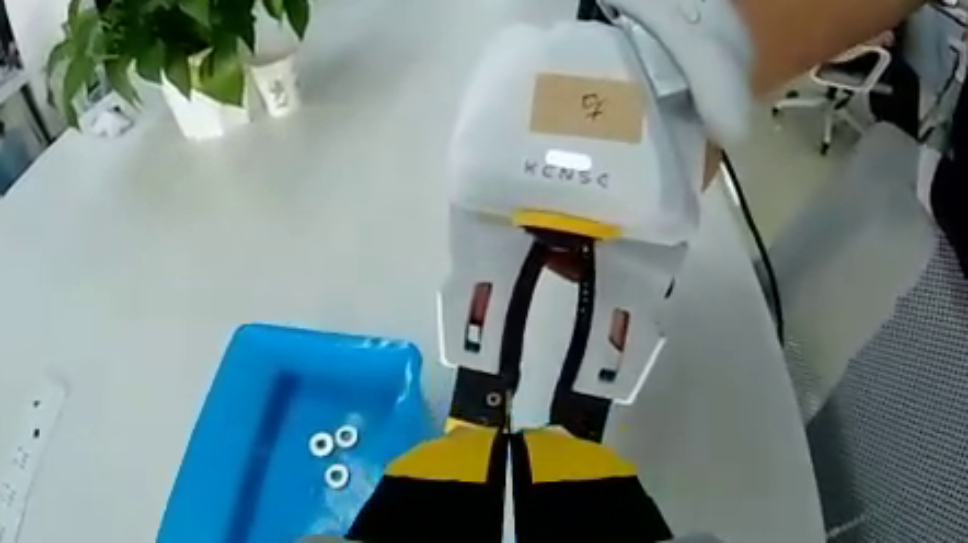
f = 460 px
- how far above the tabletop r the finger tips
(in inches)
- roughly 6 inches
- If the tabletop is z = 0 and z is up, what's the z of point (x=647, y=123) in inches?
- roughly 8 inches
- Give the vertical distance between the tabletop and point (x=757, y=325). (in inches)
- roughly 0 inches
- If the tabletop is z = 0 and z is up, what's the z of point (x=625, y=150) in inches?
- roughly 8 inches
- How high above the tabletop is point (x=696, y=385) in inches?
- roughly 0 inches
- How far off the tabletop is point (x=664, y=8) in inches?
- roughly 9 inches
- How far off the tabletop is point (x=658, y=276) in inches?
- roughly 5 inches
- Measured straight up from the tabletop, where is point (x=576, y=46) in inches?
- roughly 9 inches
